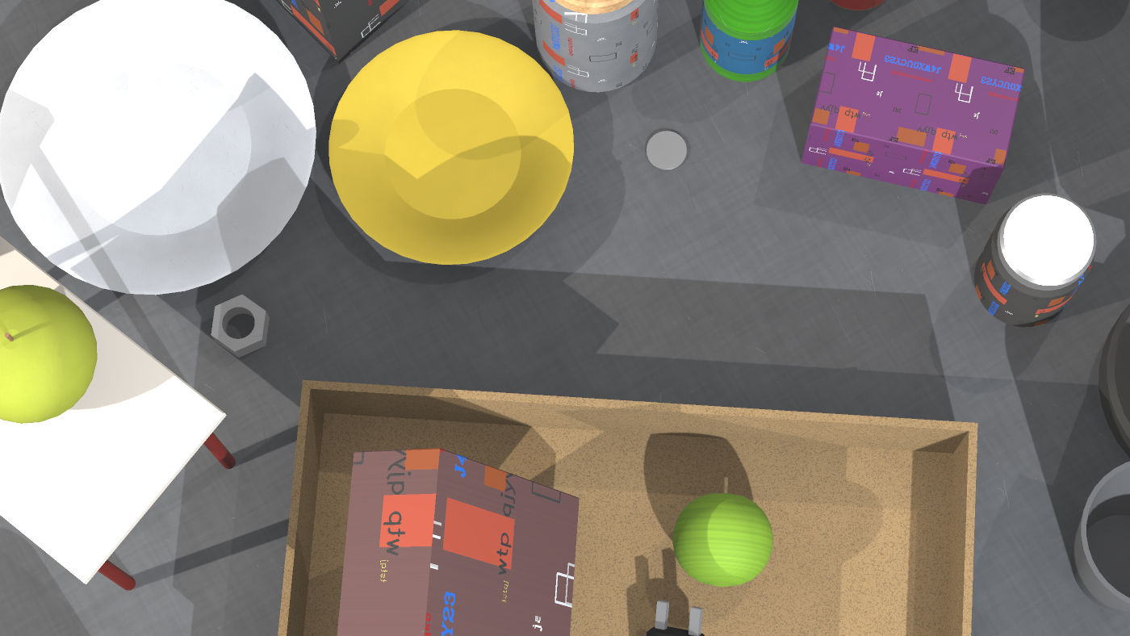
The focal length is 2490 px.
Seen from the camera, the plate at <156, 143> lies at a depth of one hundred sixty centimetres.
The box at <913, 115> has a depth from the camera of one hundred fifty-one centimetres.
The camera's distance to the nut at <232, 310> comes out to one hundred fifty-six centimetres.
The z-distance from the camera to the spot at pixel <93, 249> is one hundred fifty-seven centimetres.
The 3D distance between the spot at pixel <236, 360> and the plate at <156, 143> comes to fifteen centimetres.
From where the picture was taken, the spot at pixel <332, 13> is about one hundred fifty-three centimetres away.
